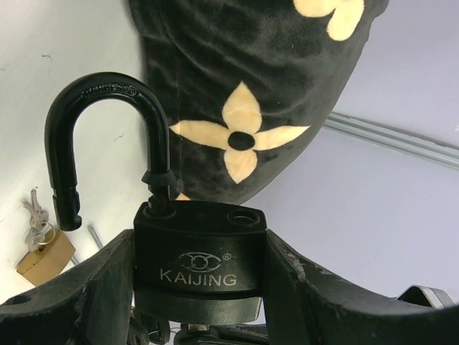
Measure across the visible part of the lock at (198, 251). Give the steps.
True span ≈ 5.1 cm
Edge pixels: (195, 323), (201, 202)
Span in pixels = sqrt((201 - 195)^2 + (323 - 202)^2) = 121 px
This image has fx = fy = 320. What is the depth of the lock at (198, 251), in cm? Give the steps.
Distance = focal length * true span / span in pixels = 320 * 5.1 / 121 = 13.5 cm
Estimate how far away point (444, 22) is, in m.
0.478
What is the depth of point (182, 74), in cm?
34.3
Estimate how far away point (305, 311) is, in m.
0.079
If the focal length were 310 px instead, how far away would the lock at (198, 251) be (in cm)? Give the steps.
Distance = focal length * true span / span in pixels = 310 * 5.1 / 121 = 13.1 cm
